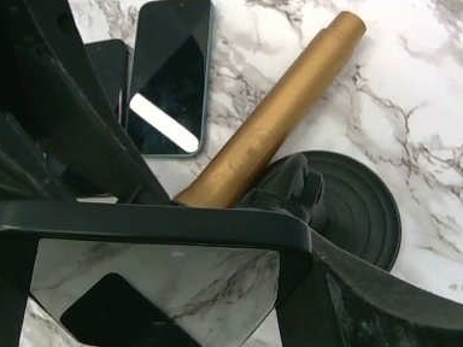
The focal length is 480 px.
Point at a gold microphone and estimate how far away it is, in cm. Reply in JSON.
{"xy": [250, 148], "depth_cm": 34.4}
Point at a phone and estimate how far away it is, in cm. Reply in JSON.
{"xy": [170, 70], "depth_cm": 41.1}
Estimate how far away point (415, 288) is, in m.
0.083
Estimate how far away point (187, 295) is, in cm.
11.9
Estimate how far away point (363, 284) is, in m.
0.084
